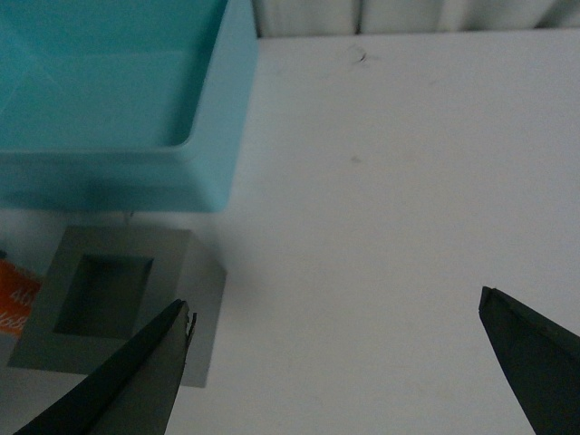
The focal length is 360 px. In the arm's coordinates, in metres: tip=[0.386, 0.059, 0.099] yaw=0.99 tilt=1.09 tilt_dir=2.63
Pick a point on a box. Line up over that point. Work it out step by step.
Box: pixel (125, 94)
Spot straight below the gripper: (330, 388)
Gap right in the image ≈ -0.220 m
Gap up in the image ≈ 0.304 m
Image right, in the arm's axes = (cos(yaw), sin(yaw)) = (cos(0.99), sin(0.99)) = (0.549, 0.836)
Image up, in the arm's axes = (-sin(yaw), cos(yaw)) = (-0.836, 0.549)
Move = gap right * image right + gap up * image up = -0.220 * (0.549, 0.836) + 0.304 * (-0.836, 0.549) = (-0.375, -0.017) m
New position = tip + move = (0.386, 0.059) + (-0.375, -0.017) = (0.011, 0.042) m
Length of the move = sqrt((-0.375)^2 + (-0.017)^2) = 0.375 m
Lined up before the move (within 0.02 m)? 0.375 >= 0.02, so no
